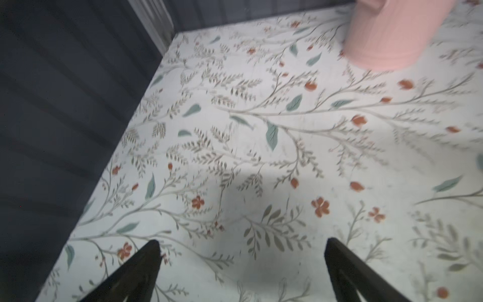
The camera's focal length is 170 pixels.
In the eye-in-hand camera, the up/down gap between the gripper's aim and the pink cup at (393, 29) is 5 in up.
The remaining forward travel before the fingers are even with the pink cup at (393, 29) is 6 in.
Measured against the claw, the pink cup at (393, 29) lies right.
